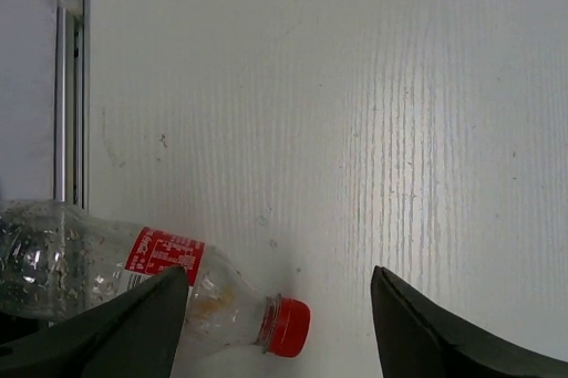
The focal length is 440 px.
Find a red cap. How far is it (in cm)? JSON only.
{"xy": [289, 337], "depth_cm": 21.8}
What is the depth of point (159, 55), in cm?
24.7
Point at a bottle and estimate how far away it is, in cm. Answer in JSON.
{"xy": [55, 261], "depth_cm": 19.6}
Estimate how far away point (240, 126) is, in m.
0.248
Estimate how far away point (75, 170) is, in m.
0.245
